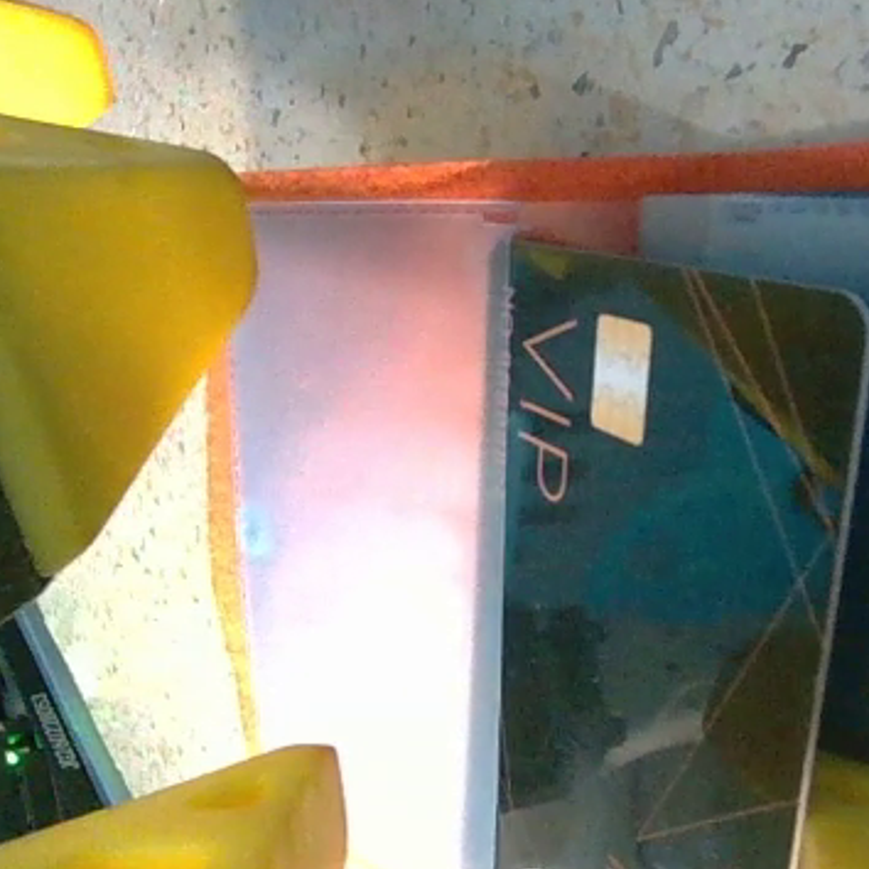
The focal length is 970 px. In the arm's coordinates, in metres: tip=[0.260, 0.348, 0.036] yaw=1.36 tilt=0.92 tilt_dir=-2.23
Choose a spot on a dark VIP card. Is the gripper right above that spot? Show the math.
Dark VIP card: at (683, 578)
Spot straight below the gripper: (600, 770)
Error right in the picture ≈ 0.013 m
Error up in the picture ≈ 0.022 m
Picture right, in the arm's axes = (cos(yaw), sin(yaw)) = (cos(1.36), sin(1.36)) = (0.209, 0.978)
Picture up, in the arm's axes = (-sin(yaw), cos(yaw)) = (-0.978, 0.209)
Move = error right × picture right + error up × picture up = 0.013 × (0.209, 0.978) + 0.022 × (-0.978, 0.209) = (-0.019, 0.017) m
Target = tip + move = (0.260, 0.348) + (-0.019, 0.017) = (0.241, 0.365) m
Length of the move = √((-0.019)² + 0.017²) = 0.025 m
Lined up (within 0.02 m)? 0.025 ≥ 0.02, so no
